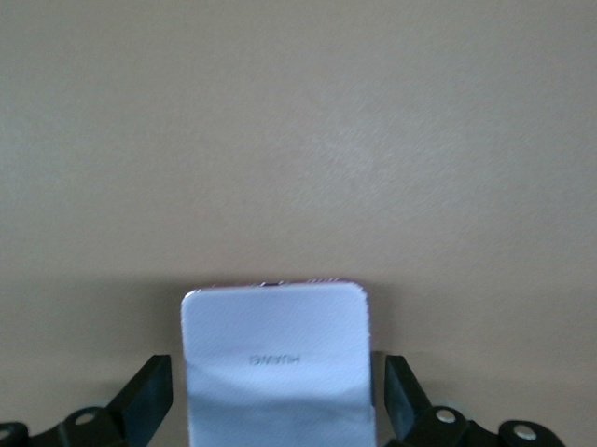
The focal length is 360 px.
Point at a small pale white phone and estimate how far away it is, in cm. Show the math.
Pixel: (276, 356)
Endpoints: (186, 373), (369, 363)
Apparent size = √((369 − 186)² + (373 − 363)²) = 183 px
True size ≈ 7.0 cm
Depth = focal length × true size / apparent size = 360 × 7.0 / 183 = 13.8 cm
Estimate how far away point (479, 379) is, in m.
0.153
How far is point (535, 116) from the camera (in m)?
0.154
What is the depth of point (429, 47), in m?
0.154
